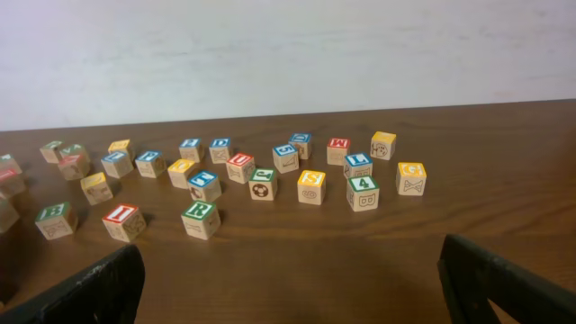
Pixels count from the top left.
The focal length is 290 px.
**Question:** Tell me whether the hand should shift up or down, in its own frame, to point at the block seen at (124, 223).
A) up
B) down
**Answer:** B

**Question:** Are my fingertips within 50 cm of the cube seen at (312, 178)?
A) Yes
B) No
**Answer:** A

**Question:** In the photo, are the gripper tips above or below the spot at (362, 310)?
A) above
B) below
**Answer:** A

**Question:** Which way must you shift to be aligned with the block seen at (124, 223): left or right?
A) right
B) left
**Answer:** B

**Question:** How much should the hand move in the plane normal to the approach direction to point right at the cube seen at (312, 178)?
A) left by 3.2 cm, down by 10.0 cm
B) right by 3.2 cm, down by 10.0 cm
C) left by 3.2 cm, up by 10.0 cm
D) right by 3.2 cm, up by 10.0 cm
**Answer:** B

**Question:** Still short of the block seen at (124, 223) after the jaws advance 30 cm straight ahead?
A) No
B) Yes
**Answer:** A

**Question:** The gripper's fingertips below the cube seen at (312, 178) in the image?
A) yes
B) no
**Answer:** A

